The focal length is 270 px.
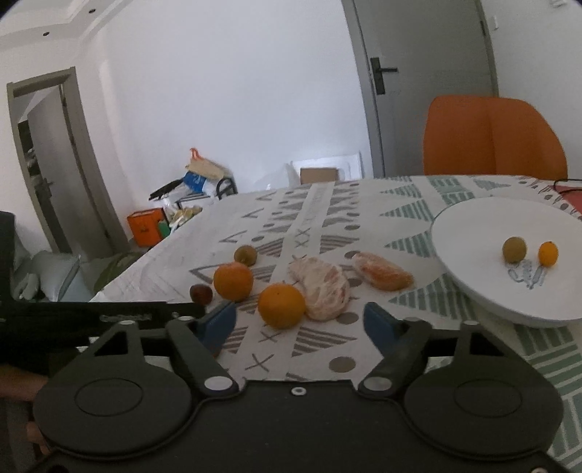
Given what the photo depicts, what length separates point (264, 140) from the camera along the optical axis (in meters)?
1.763

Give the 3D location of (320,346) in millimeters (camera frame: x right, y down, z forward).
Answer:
(17, 82, 199)

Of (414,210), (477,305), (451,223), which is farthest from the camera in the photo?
(414,210)

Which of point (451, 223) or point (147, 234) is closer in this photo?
point (451, 223)

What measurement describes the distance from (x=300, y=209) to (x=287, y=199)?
0.063 meters

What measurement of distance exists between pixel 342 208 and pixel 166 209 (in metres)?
1.984

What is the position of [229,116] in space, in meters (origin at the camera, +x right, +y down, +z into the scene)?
(-0.489, -0.874, 1.735)

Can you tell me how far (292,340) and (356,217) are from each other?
0.211 metres

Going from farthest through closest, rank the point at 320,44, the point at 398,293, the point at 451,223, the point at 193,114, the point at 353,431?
the point at 193,114 → the point at 320,44 → the point at 451,223 → the point at 398,293 → the point at 353,431

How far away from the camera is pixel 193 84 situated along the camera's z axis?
1.662 metres

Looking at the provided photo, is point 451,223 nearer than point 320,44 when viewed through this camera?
Yes

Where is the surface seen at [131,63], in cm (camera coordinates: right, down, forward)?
(-145.1, -154.2, 163.8)

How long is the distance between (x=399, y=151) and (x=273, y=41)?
1.079 m

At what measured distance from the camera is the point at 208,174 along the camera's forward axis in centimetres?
180.5

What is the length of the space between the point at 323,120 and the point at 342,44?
51.9 cm

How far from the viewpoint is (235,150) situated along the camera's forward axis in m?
1.849

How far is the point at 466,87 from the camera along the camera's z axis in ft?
3.991

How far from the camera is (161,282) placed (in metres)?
0.325

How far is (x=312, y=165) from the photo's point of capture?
1.749 m

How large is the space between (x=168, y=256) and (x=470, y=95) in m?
0.882

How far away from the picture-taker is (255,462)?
3.4cm

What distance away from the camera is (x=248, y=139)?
5.861 feet
